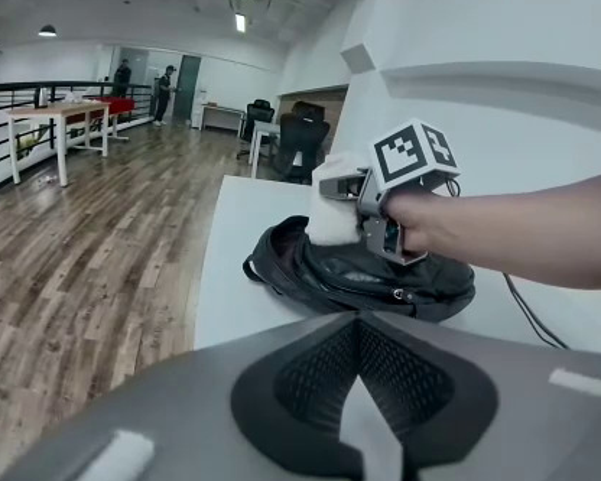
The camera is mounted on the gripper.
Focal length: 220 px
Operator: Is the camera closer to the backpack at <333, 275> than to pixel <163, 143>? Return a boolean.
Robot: True
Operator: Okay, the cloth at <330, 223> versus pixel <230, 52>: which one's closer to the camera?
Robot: The cloth at <330, 223>
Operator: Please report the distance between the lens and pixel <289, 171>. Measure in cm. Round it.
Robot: 224 cm
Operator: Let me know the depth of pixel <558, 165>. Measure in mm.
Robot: 394 mm
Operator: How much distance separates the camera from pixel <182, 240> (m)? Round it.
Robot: 1.65 m
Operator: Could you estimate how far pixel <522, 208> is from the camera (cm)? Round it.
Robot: 12 cm
